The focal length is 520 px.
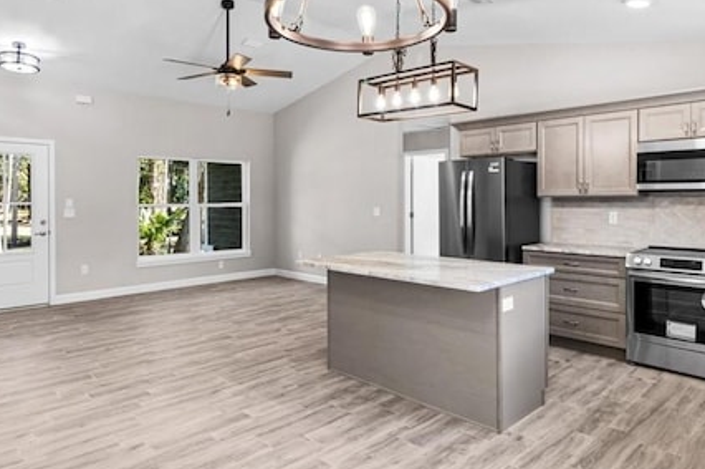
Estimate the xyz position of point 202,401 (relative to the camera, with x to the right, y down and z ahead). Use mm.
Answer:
(-998, 1110, 3520)

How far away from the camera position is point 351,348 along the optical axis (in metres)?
3.90

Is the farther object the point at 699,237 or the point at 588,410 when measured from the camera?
the point at 699,237

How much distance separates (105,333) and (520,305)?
13.5ft

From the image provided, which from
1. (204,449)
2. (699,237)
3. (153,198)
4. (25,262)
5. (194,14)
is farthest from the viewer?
(153,198)

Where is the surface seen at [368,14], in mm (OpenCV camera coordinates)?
(81, -1119, 2561)

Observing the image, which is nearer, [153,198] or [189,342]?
[189,342]

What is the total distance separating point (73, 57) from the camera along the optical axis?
19.3ft

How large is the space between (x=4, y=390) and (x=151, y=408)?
3.99 feet

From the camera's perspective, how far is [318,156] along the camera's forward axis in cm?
801

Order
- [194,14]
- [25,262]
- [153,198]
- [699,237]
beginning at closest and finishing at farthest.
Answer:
[699,237], [194,14], [25,262], [153,198]

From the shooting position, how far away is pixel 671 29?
4.03 metres

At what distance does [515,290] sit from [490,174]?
203cm

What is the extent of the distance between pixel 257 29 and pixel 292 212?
11.3ft

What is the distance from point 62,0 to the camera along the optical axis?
470 centimetres

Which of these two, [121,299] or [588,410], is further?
[121,299]

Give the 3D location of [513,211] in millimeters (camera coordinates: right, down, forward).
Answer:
(1546, -229, 4899)

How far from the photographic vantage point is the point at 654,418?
125 inches

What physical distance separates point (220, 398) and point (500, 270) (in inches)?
81.0

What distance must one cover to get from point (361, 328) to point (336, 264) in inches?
20.7

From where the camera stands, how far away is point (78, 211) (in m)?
6.79

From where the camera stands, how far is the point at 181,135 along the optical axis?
303 inches

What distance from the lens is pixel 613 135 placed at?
4.46 meters
